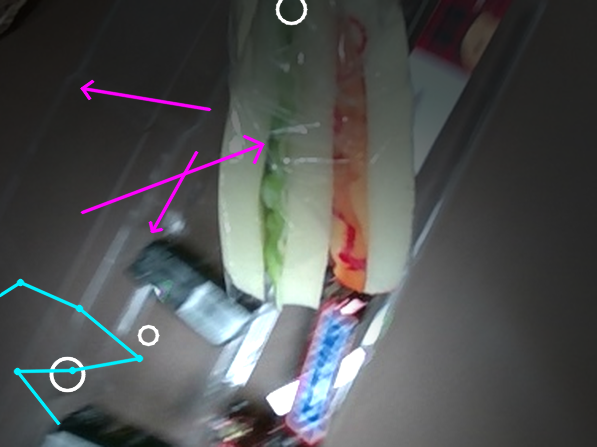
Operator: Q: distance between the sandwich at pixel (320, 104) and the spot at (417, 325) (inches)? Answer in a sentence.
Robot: From the sandwich at pixel (320, 104) to the spot at (417, 325) it is 14.7 in.
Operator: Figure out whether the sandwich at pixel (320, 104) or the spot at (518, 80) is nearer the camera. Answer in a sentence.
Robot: Comparing how far the spot at (518, 80) and the sandwich at pixel (320, 104) are from the camera, the nearer is the sandwich at pixel (320, 104).
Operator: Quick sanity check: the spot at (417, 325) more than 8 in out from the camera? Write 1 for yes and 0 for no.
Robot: 1
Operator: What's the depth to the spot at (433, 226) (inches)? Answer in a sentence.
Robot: The estimated depth of the spot at (433, 226) from the camera is 19.1 in.
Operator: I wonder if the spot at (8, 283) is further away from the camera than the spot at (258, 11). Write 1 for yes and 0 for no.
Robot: 1
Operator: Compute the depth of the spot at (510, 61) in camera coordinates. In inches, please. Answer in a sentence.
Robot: The spot at (510, 61) appears at a camera distance of 19.4 in.
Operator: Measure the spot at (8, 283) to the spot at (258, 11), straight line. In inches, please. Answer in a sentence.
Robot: The Euclidean distance from the spot at (8, 283) to the spot at (258, 11) measures 17.1 in.
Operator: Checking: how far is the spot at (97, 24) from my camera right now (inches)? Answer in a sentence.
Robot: From the lens, the spot at (97, 24) is about 19.7 in away.
